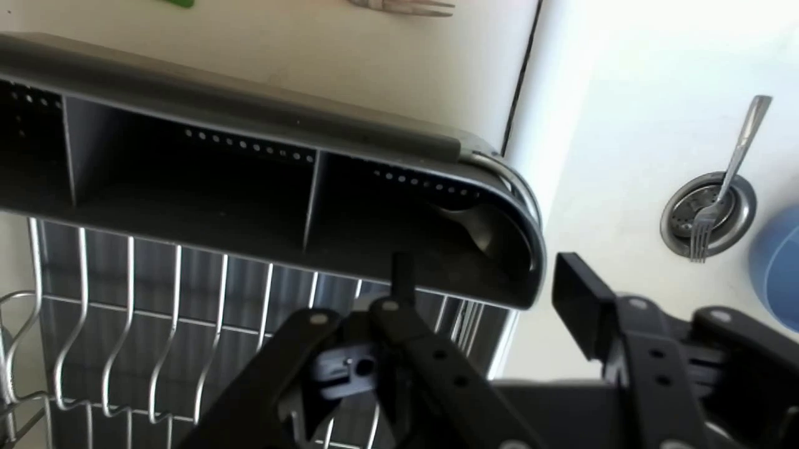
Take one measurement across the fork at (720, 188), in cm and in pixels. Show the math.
True size: about 20.2 cm
Opposite edges: (691, 260), (759, 95)
Apparent size = sqrt((759 - 691)^2 + (260 - 95)^2) = 178 px
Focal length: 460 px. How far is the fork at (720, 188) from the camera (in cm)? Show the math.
Depth = focal length * true size / apparent size = 460 * 20.2 / 178 = 52.2 cm
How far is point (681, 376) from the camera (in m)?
0.088
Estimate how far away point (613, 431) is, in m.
0.083
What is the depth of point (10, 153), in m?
0.208
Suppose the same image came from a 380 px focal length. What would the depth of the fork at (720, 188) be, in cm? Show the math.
Depth = focal length * true size / apparent size = 380 * 20.2 / 178 = 43.1 cm
